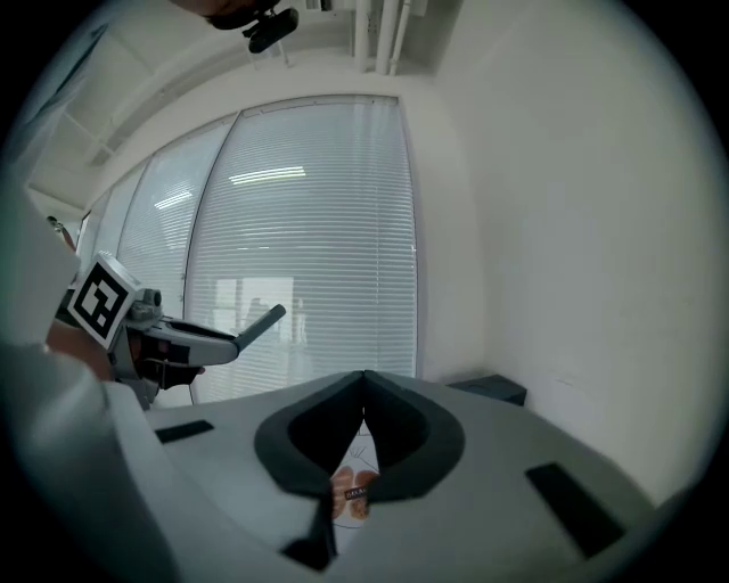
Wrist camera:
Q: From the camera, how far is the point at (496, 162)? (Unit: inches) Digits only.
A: 18.8
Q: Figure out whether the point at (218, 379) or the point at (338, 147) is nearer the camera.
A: point at (218, 379)
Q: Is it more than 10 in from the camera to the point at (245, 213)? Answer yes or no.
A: yes
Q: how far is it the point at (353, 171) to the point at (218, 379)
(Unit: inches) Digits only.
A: 43.9
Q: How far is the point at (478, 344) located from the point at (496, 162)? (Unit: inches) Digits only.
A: 28.8
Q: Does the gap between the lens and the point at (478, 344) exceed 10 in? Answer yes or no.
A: yes
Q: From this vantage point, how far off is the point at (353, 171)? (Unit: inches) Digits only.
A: 26.9
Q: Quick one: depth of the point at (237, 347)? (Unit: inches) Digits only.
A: 6.8
